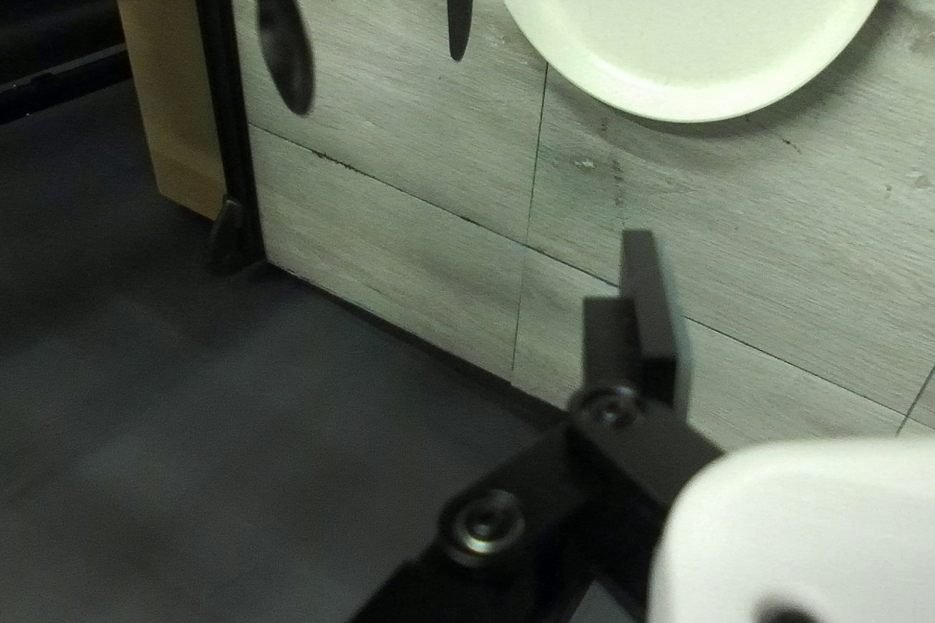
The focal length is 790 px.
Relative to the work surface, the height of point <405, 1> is 0.0 centimeters.
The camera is 45.7 centimeters above the work surface.
